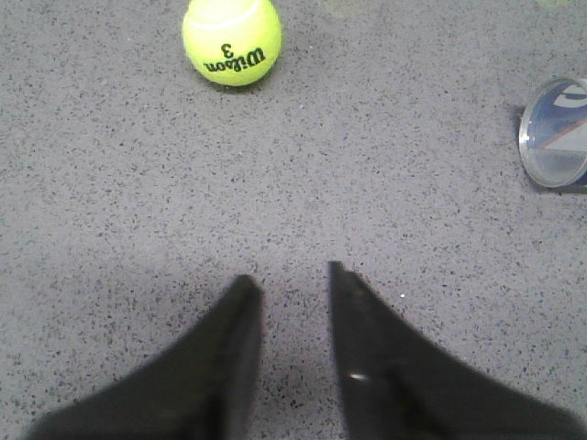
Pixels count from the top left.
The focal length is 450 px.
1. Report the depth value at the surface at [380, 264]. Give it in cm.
around 29.4 centimeters
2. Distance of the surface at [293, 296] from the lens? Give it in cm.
around 27.7 centimeters
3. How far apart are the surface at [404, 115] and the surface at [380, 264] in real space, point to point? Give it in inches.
around 4.9 inches
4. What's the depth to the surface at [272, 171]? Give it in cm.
around 31.3 centimeters
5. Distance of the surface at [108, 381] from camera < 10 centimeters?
nope
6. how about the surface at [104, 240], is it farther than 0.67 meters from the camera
nope
